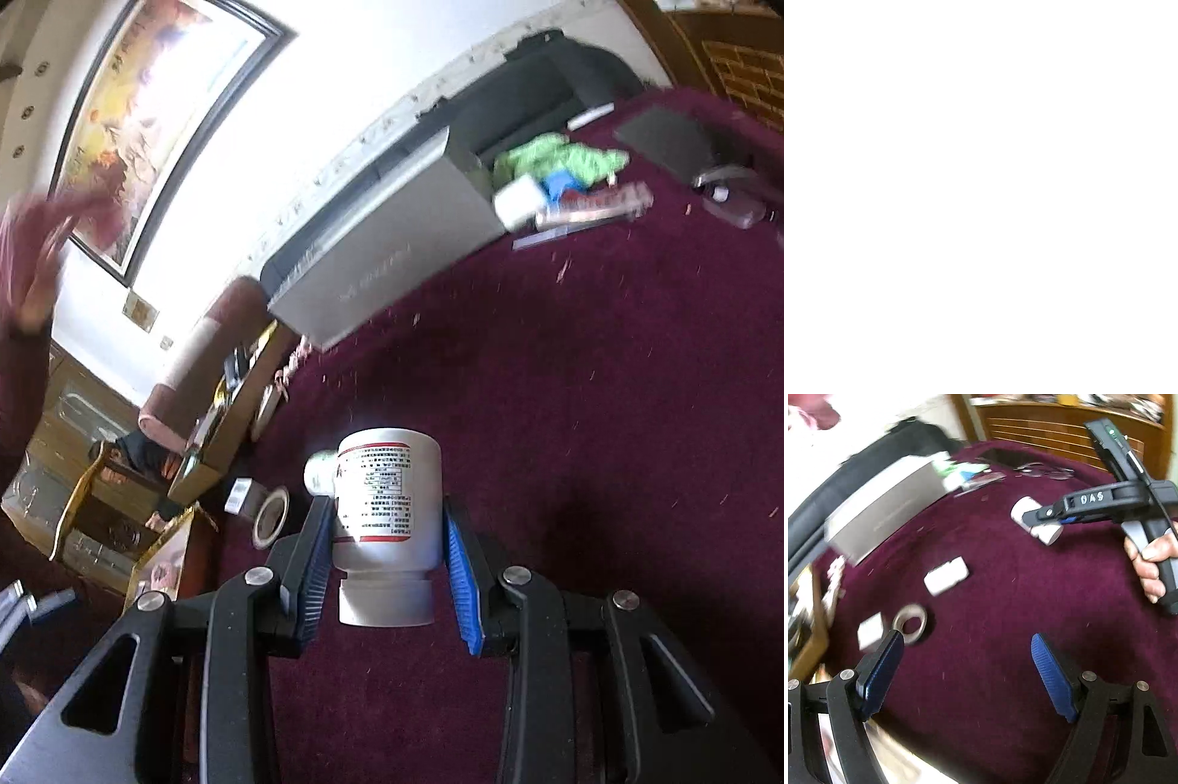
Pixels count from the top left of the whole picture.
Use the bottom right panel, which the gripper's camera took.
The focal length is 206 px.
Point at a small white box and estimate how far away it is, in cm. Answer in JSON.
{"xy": [871, 633], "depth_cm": 27.3}
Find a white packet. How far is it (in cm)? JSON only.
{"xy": [946, 576], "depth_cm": 29.4}
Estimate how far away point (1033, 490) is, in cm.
39.2
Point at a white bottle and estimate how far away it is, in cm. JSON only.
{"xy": [1049, 532], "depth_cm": 21.8}
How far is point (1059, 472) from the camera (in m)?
0.388
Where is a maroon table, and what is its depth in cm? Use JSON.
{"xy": [1036, 616], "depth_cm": 24.9}
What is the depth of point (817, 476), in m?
1.070
